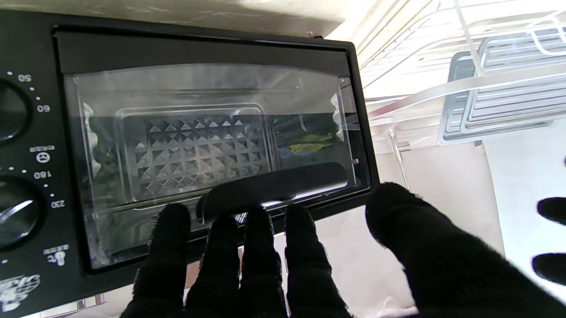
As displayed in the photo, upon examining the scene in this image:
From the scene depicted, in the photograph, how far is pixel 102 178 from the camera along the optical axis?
0.520 feet

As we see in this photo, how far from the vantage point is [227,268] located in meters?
0.101

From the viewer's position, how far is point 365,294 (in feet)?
2.132

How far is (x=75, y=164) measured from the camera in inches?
5.89

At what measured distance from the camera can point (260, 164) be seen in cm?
21.4

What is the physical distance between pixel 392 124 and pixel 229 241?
73.6cm

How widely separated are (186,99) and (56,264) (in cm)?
13.2

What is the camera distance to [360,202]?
0.789 ft

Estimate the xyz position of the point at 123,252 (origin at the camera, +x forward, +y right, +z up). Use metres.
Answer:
(0.160, -0.099, -0.063)

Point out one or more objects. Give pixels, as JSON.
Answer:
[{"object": "black door handle", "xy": [283, 185]}]

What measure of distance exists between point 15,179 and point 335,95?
254mm

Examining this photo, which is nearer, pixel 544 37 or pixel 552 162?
pixel 544 37

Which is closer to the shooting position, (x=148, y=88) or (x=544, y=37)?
(x=148, y=88)

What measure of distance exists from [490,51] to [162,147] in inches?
18.35

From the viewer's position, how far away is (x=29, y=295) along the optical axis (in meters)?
0.125

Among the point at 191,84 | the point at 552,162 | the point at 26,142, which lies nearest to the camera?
the point at 26,142

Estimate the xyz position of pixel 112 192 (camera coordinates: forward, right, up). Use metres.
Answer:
(0.161, -0.107, -0.023)

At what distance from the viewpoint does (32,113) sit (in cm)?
13.6
